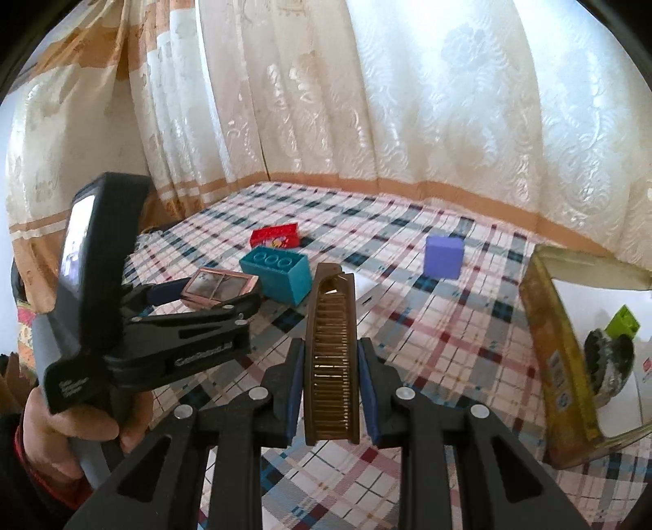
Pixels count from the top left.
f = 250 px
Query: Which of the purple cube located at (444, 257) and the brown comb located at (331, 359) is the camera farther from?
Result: the purple cube
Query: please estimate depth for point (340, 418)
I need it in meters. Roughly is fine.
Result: roughly 0.09 meters
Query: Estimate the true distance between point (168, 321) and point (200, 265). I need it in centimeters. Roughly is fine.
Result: roughly 23 centimeters
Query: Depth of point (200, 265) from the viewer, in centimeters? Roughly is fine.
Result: roughly 32 centimeters
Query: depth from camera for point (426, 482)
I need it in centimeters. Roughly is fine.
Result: roughly 4 centimeters
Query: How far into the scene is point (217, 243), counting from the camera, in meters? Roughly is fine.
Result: roughly 0.37 meters
